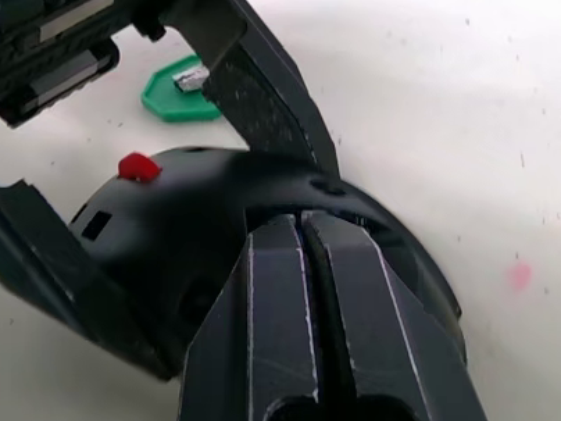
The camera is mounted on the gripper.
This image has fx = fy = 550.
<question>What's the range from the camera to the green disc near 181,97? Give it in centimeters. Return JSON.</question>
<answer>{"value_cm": 19.5}</answer>
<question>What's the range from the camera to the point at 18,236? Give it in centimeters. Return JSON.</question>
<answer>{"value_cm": 9.8}</answer>
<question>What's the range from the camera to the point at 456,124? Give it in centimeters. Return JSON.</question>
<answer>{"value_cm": 16.3}</answer>
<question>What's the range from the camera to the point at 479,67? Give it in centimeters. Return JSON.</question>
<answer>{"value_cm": 18.2}</answer>
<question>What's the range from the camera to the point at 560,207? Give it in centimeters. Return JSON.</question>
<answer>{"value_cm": 13.6}</answer>
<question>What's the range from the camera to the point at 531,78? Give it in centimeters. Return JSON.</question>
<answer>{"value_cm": 17.3}</answer>
